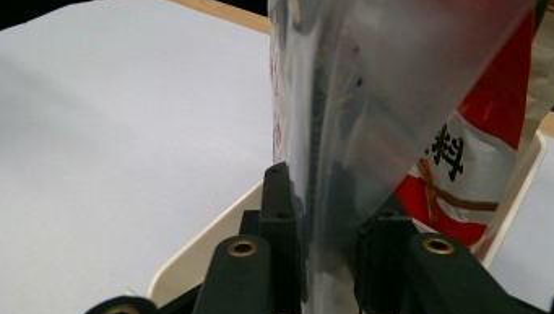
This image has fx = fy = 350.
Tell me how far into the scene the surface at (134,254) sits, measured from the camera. About 0.274 m
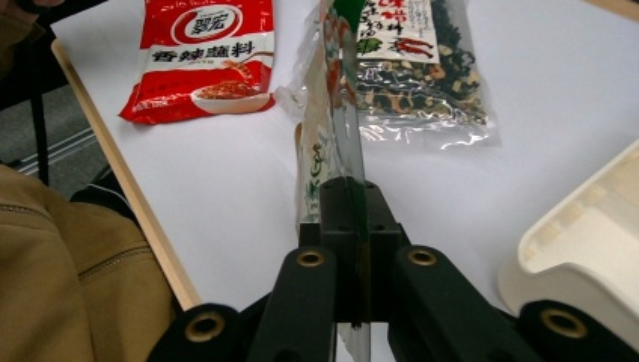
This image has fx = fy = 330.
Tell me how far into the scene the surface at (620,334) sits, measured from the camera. About 0.135 m
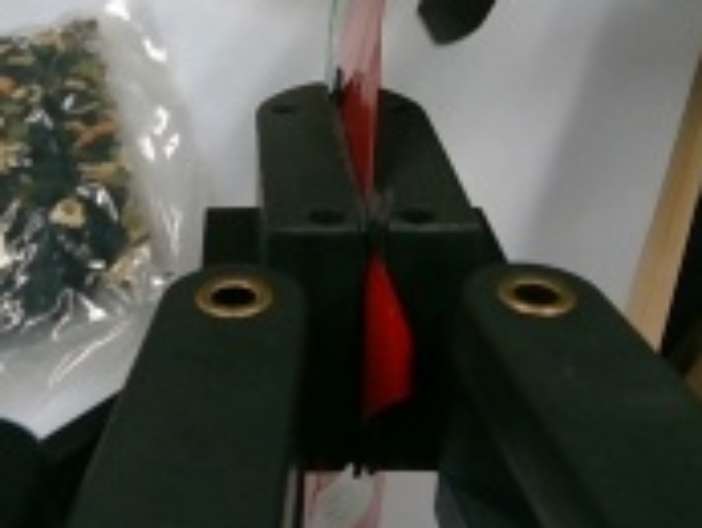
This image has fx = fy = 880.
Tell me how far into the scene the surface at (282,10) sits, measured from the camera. About 0.425 m
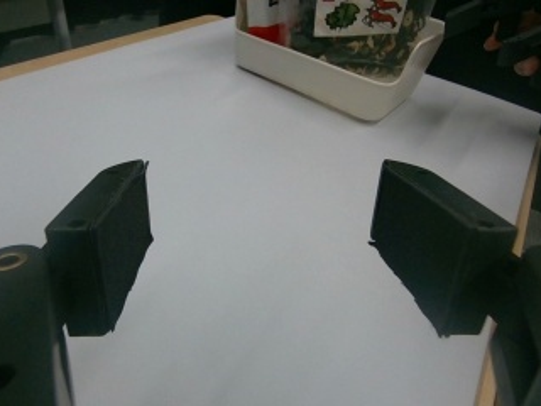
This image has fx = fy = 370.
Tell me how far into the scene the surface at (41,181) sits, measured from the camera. About 0.272 m
